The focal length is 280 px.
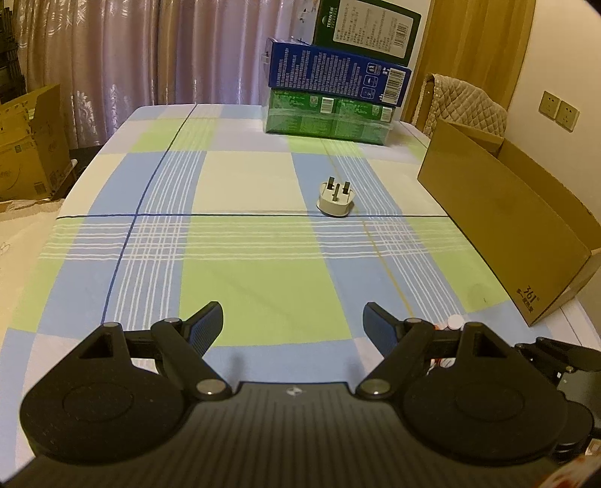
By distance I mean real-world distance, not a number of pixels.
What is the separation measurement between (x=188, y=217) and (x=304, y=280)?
157 millimetres

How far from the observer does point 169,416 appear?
0.154 feet

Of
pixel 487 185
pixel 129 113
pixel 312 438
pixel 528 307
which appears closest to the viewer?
pixel 312 438

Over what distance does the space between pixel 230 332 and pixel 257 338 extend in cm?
2.3

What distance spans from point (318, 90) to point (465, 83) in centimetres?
56.7

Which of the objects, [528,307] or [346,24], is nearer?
[528,307]

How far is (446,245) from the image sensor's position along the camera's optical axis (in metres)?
0.352

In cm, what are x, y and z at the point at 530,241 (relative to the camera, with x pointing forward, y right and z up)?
(25.5, 28.9, -0.3)

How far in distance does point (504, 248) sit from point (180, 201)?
1.424ft

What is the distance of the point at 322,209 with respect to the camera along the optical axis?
1.192ft

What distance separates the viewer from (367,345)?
8.92 inches

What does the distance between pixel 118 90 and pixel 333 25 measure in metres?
1.336

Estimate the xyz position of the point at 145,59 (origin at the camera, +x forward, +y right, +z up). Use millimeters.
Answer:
(1075, -771, 925)

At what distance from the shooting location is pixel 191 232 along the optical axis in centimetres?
30.1

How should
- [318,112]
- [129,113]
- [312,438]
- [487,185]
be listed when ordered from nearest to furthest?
1. [312,438]
2. [487,185]
3. [318,112]
4. [129,113]

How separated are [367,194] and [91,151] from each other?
1591 millimetres

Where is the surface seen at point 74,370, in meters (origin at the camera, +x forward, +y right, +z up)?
(0.053, -0.060, -0.036)

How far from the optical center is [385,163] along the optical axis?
51.2 centimetres

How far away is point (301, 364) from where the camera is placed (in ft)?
0.677

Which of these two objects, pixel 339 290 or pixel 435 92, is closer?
pixel 339 290

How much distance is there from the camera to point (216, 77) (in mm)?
1245

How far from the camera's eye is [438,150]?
41.5 cm
